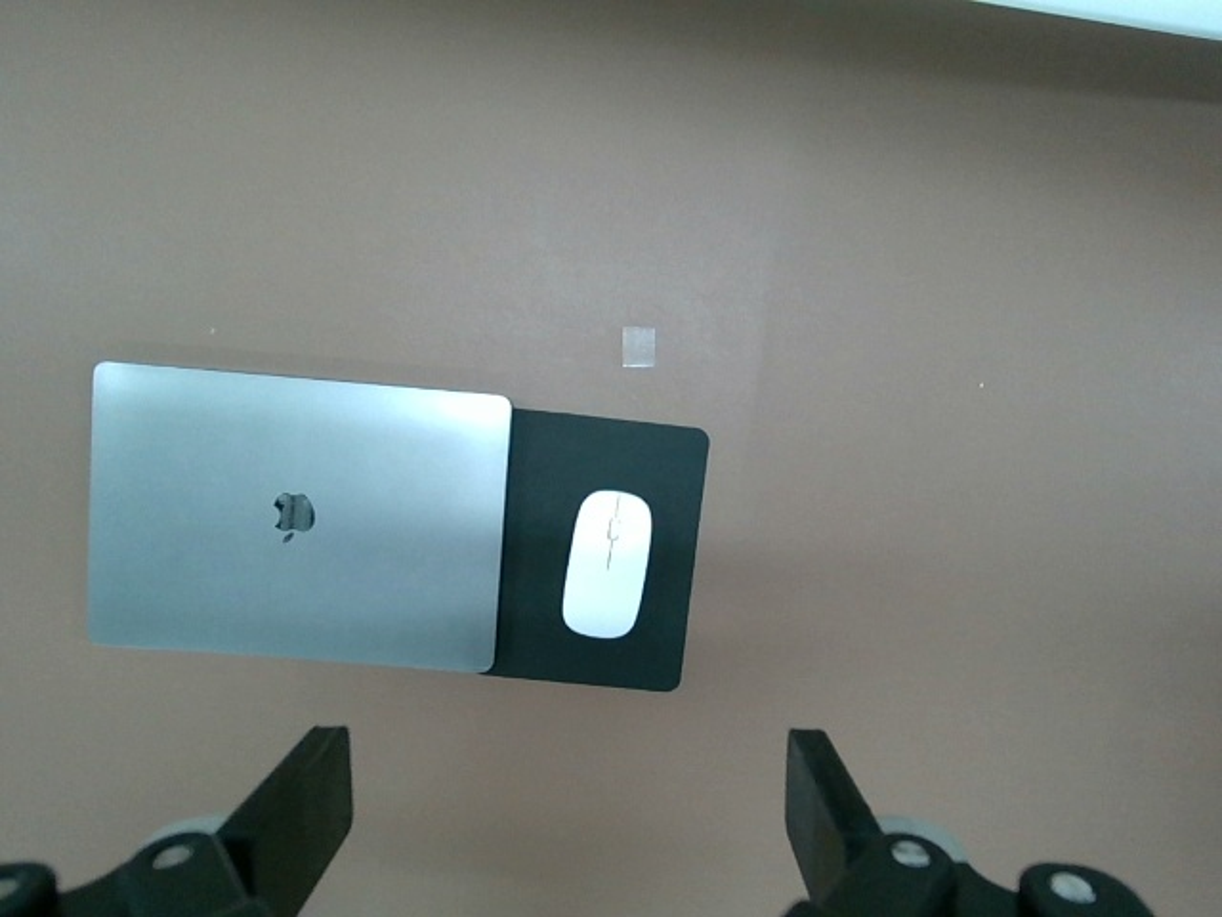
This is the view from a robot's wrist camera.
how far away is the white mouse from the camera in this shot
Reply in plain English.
The camera is 56.3 cm from the white mouse.
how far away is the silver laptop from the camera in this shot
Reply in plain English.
The camera is 54.6 cm from the silver laptop.
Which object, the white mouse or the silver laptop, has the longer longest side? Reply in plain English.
Going with the silver laptop.
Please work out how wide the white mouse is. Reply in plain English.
Something like 6.0 cm.
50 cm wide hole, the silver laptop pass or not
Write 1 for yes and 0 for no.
1
